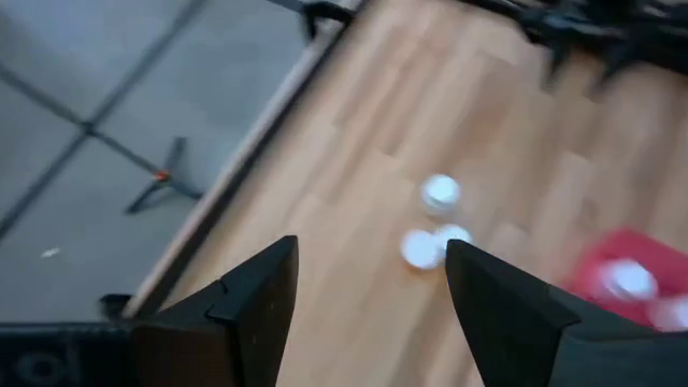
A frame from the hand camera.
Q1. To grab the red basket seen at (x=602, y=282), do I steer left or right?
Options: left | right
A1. right

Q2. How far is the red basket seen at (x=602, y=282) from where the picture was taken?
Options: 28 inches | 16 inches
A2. 16 inches

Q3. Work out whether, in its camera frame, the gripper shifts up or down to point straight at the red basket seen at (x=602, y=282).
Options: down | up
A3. down

